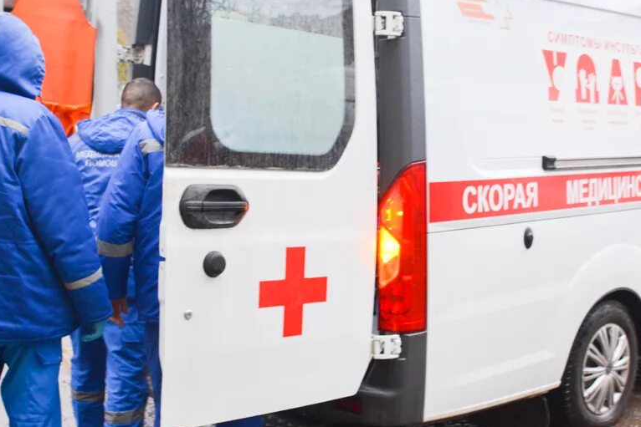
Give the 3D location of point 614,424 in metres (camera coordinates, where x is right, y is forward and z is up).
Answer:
(1.54, 4.46, -1.11)

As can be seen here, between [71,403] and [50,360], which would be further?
[71,403]

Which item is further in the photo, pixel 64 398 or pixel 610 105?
pixel 64 398

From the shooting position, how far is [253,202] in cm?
291

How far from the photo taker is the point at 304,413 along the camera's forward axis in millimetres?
3522

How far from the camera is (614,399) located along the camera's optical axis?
441cm

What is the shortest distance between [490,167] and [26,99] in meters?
1.84

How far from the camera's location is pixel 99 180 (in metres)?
3.89

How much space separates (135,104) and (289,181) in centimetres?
125

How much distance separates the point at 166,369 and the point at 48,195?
2.40ft

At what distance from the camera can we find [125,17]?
2278cm

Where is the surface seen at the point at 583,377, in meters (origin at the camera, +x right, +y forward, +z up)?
(1.30, 4.20, -0.81)

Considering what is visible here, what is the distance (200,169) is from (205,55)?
0.38 m

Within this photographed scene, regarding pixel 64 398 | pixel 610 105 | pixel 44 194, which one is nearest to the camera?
pixel 44 194

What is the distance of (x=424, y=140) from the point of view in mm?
3268

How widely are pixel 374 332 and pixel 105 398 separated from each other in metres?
1.43

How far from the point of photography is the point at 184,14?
2.80 meters

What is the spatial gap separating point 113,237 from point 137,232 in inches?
3.7

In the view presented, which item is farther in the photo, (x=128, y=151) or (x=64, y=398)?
(x=64, y=398)

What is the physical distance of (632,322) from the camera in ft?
14.5

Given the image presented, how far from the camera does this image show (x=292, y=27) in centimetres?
304

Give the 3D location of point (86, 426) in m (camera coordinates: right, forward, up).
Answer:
(-1.14, 4.18, -1.04)

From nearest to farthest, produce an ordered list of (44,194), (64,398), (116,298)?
(44,194) → (116,298) → (64,398)
